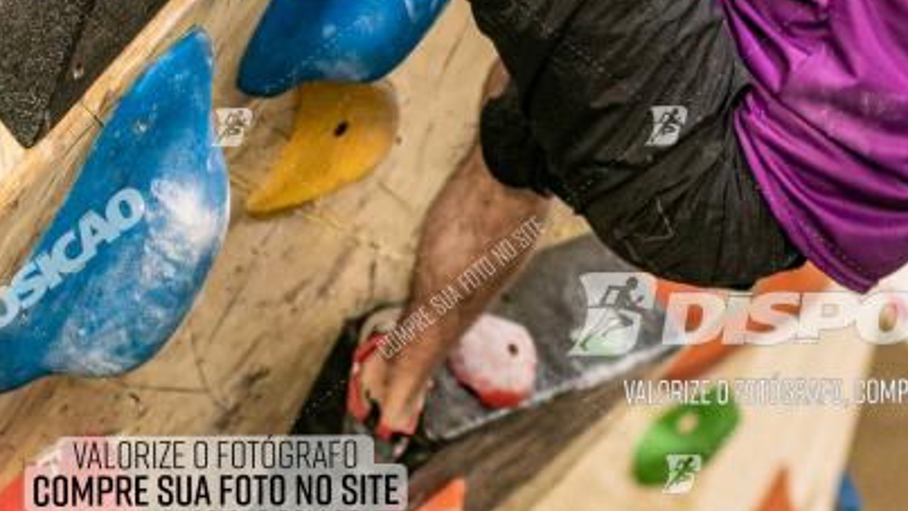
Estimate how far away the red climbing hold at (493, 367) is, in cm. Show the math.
Endpoints: (463, 334), (533, 391)
Real size ≈ 14.0 cm
Size in the image = sqrt((533 - 463)^2 + (391 - 334)^2) = 90 px
Focal length ≈ 2260 px
Distance from the camera = focal length * real size / size in the image = 2260 * 14.0 / 90 = 351.6 cm
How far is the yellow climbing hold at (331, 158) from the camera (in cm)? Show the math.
Endpoints: (247, 213), (389, 85)
Real size ≈ 26.2 cm
Size in the image = sqrt((389 - 247)^2 + (213 - 85)^2) = 191 px
Distance from the camera = focal length * real size / size in the image = 2260 * 26.2 / 191 = 310.0 cm
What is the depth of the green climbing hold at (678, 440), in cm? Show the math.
Endpoints: (637, 486), (728, 395)
Real size ≈ 26.0 cm
Size in the image = sqrt((728 - 637)^2 + (486 - 395)^2) = 129 px
Distance from the camera = focal length * real size / size in the image = 2260 * 26.0 / 129 = 455.5 cm
